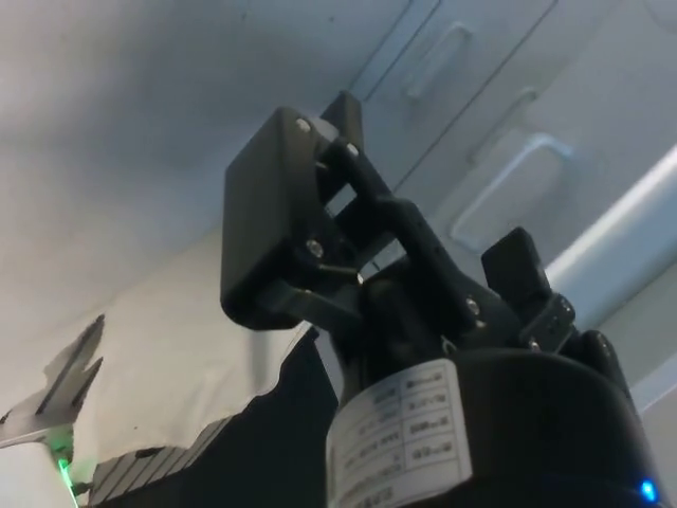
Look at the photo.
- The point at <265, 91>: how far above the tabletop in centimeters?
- 0.0 cm
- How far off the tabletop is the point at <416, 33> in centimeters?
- 2.3 cm
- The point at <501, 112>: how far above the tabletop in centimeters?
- 12.4 cm
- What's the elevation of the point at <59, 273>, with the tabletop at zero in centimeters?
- 0.0 cm
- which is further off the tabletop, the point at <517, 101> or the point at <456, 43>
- the point at <517, 101>
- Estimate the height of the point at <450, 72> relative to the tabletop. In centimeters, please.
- 7.0 cm
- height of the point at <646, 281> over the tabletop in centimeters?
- 28.3 cm
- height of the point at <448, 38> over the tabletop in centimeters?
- 5.0 cm
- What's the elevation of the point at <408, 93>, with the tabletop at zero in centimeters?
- 5.2 cm
